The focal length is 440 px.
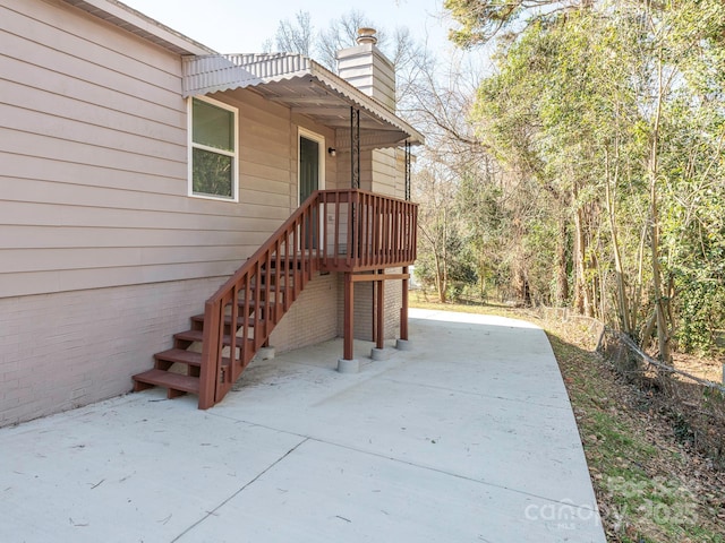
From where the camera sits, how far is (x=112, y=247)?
4.14m

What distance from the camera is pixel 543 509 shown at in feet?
8.32

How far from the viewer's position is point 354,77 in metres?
7.98

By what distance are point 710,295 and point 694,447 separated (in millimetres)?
5927

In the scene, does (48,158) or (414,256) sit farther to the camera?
(414,256)

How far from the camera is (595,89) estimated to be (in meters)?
6.51

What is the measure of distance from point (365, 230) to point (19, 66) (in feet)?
12.3

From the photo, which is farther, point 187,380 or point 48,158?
point 187,380

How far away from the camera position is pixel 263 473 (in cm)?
286

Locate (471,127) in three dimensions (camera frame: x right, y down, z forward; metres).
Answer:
(3.73, -4.93, 14.88)

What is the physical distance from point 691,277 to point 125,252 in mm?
8730

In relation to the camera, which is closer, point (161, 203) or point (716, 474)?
point (716, 474)

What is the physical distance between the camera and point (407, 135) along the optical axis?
689 cm

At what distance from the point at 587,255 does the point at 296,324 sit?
7.41 meters

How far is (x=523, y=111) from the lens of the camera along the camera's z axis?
36.6 ft

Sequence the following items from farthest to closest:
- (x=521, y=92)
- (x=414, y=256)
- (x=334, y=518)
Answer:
1. (x=521, y=92)
2. (x=414, y=256)
3. (x=334, y=518)

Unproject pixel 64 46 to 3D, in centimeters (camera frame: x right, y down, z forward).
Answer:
(-255, -192, 373)

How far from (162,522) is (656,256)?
22.7ft

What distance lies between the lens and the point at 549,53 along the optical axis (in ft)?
34.3

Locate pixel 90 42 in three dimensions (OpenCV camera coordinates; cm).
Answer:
(-245, -207, 392)

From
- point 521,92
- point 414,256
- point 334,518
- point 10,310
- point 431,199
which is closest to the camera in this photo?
point 334,518

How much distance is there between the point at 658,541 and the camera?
2393 mm

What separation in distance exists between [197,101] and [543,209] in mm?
10654
